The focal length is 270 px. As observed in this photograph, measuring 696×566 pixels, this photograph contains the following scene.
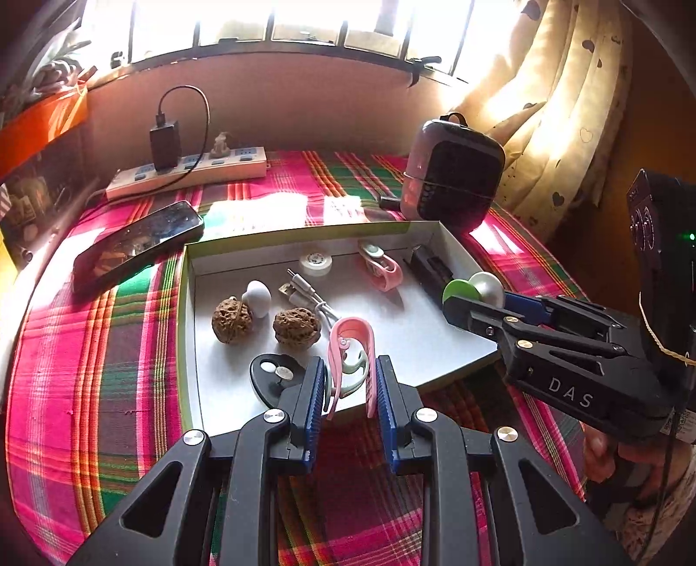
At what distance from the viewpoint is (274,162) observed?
38.7 centimetres

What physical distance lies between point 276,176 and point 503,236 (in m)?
0.355

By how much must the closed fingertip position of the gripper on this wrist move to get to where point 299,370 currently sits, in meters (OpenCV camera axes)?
(-0.029, 0.011, 0.027)

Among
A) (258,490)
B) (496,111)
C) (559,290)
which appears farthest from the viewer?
(496,111)

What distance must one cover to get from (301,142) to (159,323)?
44.2cm

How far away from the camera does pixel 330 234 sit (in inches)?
8.81

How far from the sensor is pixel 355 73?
15.32 inches

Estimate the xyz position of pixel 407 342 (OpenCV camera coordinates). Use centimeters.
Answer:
(4.5, 3.5, 19.7)

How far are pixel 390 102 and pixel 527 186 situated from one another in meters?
0.459

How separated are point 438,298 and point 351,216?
14.3 centimetres

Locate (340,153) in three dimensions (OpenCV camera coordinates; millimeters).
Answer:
(-14, -271, 461)

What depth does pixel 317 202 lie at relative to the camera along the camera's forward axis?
0.315 meters

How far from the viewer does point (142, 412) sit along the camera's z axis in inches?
4.84

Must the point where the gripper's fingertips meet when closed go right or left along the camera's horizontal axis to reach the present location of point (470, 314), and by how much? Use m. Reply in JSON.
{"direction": "right", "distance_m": 0.069}

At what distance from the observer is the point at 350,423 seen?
14.9 centimetres

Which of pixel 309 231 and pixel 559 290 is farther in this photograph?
pixel 559 290

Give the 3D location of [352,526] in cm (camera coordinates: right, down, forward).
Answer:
(0.2, 12.8, 10.8)

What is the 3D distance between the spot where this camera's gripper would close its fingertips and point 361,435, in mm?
53

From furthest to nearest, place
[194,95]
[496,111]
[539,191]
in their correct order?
[539,191] > [496,111] > [194,95]

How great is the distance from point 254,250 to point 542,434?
28.5 centimetres

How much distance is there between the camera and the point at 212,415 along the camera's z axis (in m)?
0.134

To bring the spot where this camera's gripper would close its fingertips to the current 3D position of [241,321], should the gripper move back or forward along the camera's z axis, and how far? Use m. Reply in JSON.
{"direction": "forward", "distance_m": 0.029}

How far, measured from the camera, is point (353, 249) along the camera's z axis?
0.244 m

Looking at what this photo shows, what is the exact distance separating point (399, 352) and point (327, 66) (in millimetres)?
509

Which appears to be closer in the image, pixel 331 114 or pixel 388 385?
pixel 388 385

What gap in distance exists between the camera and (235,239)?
0.632 feet
